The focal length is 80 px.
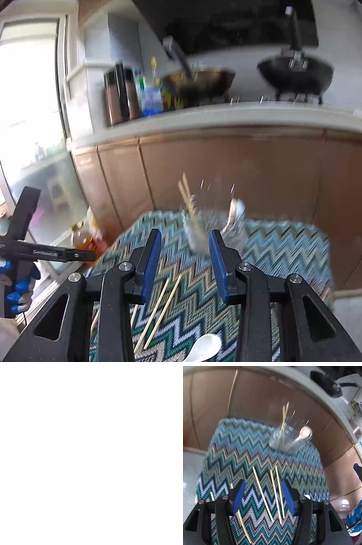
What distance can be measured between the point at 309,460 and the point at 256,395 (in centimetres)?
41.8

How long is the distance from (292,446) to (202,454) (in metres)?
0.781

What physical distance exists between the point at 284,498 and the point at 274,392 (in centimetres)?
43.1

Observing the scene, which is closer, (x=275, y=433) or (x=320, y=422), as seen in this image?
(x=275, y=433)

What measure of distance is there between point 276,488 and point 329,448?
67.0 centimetres

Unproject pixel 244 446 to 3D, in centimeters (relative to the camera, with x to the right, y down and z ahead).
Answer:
(-10.4, -3.3, 31.0)

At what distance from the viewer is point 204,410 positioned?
0.299 m

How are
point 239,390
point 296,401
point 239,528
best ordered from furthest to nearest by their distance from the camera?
point 296,401
point 239,390
point 239,528

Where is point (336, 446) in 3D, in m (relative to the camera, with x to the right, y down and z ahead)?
(0.616, -0.087, 0.643)

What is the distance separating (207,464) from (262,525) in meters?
0.251

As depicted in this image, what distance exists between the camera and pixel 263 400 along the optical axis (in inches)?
13.10

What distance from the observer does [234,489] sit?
87 mm

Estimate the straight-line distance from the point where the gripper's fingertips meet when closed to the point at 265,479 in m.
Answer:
0.152

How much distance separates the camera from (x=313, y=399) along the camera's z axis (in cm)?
32.0

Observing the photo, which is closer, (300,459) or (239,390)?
(239,390)

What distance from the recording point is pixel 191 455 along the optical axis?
54.8 centimetres

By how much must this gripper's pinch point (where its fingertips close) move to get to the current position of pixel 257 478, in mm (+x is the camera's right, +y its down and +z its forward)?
(-36, 34, 136)

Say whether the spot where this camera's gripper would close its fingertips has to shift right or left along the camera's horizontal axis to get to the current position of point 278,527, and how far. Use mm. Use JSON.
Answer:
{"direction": "right", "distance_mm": 40}

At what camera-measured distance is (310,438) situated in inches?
12.63

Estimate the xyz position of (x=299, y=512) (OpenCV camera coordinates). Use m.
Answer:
(0.027, 0.053, 0.064)

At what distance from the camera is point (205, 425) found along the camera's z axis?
0.376 metres

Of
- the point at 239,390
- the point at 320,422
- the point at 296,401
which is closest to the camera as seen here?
the point at 239,390

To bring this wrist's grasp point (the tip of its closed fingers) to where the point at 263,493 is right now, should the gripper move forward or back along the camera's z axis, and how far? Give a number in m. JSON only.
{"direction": "forward", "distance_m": 0.116}

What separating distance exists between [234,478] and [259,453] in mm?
137

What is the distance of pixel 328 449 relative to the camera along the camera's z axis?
0.666m

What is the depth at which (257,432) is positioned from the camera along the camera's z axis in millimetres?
387

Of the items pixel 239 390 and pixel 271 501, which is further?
pixel 239 390
